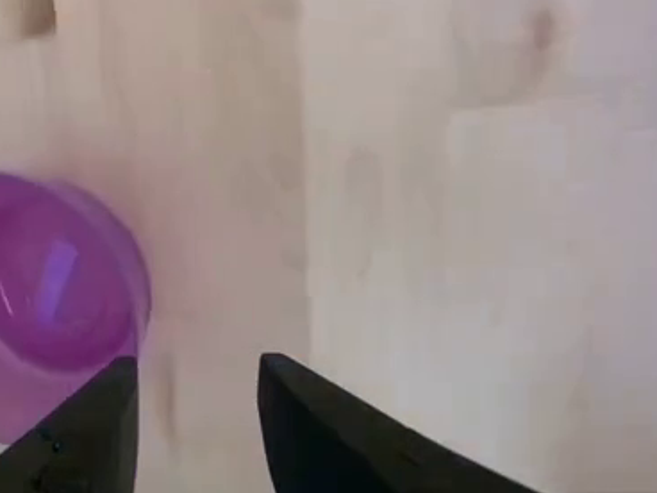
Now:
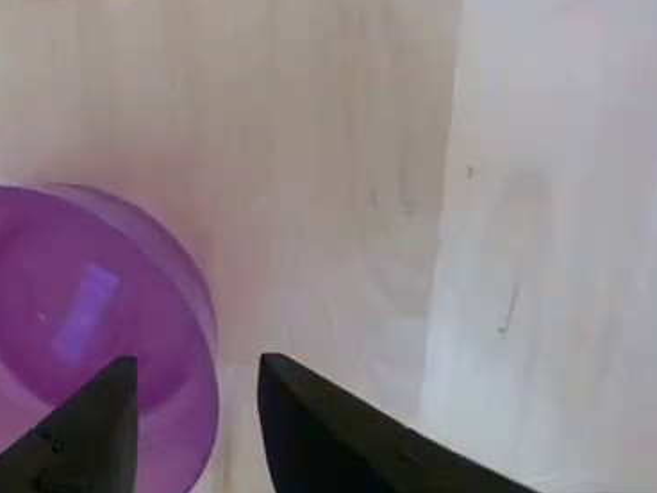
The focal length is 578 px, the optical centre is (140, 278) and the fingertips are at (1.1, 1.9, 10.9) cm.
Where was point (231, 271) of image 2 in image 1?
[162, 244]
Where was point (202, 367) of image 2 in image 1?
[139, 321]
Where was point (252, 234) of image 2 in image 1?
[175, 213]
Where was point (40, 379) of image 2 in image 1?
[20, 341]
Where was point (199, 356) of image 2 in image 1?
[136, 314]
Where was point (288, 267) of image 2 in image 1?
[202, 237]
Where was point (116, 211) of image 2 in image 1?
[75, 196]
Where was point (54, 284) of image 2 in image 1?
[30, 259]
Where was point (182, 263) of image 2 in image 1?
[125, 239]
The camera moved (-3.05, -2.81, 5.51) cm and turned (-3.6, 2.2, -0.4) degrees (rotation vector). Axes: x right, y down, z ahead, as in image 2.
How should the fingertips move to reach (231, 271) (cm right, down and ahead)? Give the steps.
Match in image 1: (162, 244)
Lens distortion: small
With the camera's turn undone = (162, 244) rotated by (3.6, -2.2, 0.4) degrees = (140, 207)
Parallax in x = 140 - 231 = -91 px
Pixels from centre = 140 - 140 = 0 px
Depth = (focal length · move right - pixels from centre · move ahead) / parallax = (578 · (-3.05) - 0 · 5.51) / (-91) = (-1762.9 - 0) / (-91) = -1762.9 / (-91) = 19.4 cm
Right of the camera = (x - centre x) · depth / focal length = (231 - 140) · 19.4 / 578 = 3.1 cm
Down from the camera = (y - centre y) · depth / focal length = (271 - 278) · 19.4 / 578 = -0.2 cm
Offset = (right, down, depth) - fingertips = (3.1, -0.2, 19.4) - (1.1, 1.9, 10.9) = (2.0, -2.1, 8.5) cm
If I closed now, would that point be between the fingertips? no
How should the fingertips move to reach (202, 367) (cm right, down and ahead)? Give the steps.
Match in image 1: (139, 321)
Lens distortion: small
With the camera's turn undone = (139, 321) rotated by (3.6, -2.2, 0.4) degrees = (117, 285)
Parallax in x = 117 - 202 = -85 px
Pixels from centre = 117 - 140 = -23 px
Depth = (focal length · move right - pixels from centre · move ahead) / parallax = (578 · (-3.05) - (-23) · 5.51) / (-85) = (-1762.9 - (-126.73)) / (-85) = -1636.17 / (-85) = 19.2 cm
Right of the camera = (x - centre x) · depth / focal length = (202 - 140) · 19.2 / 578 = 2.1 cm
Down from the camera = (y - centre y) · depth / focal length = (367 - 278) · 19.2 / 578 = 3.0 cm
Offset = (right, down, depth) - fingertips = (2.1, 3.0, 19.2) - (1.1, 1.9, 10.9) = (1.0, 1.1, 8.3) cm
If I closed now, would that point be between the fingertips? no
